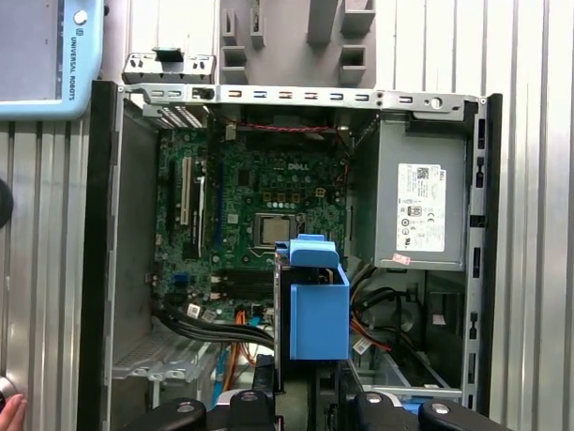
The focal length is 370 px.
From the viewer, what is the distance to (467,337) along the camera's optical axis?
31.9 cm

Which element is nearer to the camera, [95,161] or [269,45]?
[95,161]

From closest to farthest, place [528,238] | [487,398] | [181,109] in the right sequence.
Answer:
[487,398]
[181,109]
[528,238]

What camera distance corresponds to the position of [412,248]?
1.085 feet

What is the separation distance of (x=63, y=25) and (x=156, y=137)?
0.184 m

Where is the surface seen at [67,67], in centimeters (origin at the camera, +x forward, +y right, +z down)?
(46.1, -27.6, -18.6)

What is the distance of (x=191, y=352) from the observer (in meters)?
0.402

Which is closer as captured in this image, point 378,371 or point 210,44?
point 378,371

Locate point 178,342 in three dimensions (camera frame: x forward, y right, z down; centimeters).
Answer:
(43.6, -12.9, 15.1)

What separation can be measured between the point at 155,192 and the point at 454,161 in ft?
1.147

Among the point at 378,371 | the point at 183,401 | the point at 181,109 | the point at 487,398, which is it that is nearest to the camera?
the point at 183,401

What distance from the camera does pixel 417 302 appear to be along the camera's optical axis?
1.554ft

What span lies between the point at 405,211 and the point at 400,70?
25.6 centimetres

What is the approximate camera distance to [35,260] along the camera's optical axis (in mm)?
498

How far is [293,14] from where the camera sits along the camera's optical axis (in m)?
0.493

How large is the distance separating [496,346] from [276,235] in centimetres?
32.7

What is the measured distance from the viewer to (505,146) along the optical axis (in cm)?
49.2

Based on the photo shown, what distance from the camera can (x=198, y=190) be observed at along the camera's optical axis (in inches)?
16.10

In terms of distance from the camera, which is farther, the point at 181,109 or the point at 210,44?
the point at 210,44

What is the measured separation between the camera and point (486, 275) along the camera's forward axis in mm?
317

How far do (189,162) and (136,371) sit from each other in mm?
248

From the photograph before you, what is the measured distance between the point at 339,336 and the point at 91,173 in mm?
286

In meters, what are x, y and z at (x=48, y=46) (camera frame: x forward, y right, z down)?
(0.474, -0.308, -0.218)
